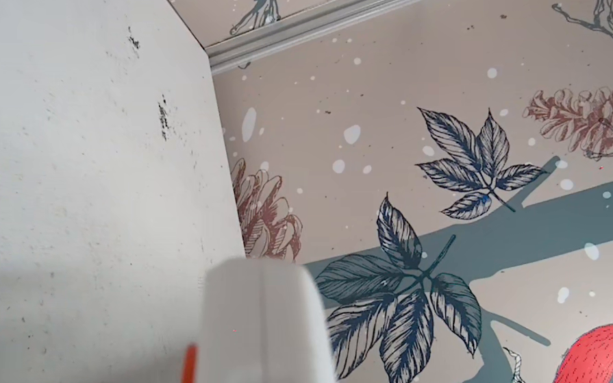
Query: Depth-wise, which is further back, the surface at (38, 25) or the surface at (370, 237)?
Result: Seen from the camera, of the surface at (38, 25) and the surface at (370, 237) the further one is the surface at (370, 237).
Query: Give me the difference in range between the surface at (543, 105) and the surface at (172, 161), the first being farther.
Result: The surface at (543, 105) is more remote from the camera than the surface at (172, 161) by 10.9 inches.
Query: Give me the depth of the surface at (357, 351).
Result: The surface at (357, 351) appears at a camera distance of 32.4 inches.
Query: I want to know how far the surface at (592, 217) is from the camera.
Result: Looking through the camera, the surface at (592, 217) is about 31.5 inches away.
